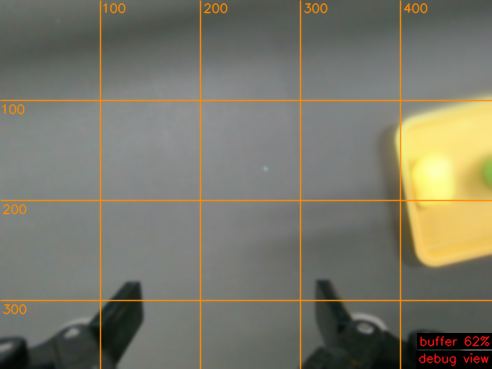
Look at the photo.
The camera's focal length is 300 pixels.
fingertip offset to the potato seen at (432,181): Right: 30.5 cm, up: 4.6 cm, forward: 31.5 cm.
